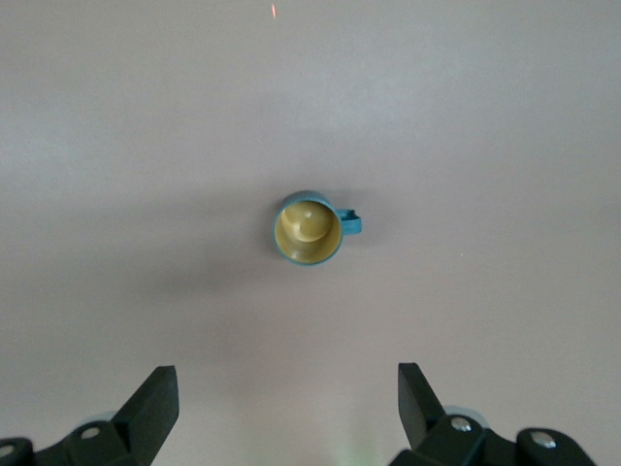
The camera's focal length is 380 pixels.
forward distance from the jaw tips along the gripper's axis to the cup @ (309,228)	35.0 cm.
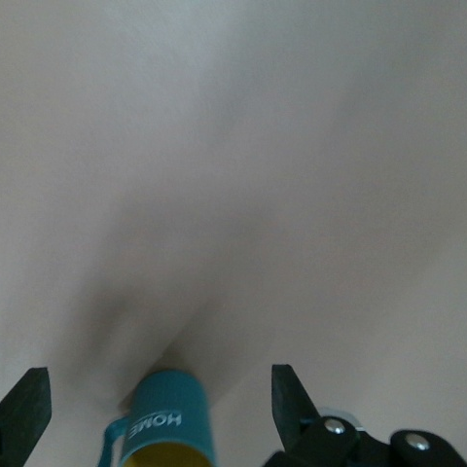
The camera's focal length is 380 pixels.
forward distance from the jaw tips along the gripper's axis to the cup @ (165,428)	11.0 cm.
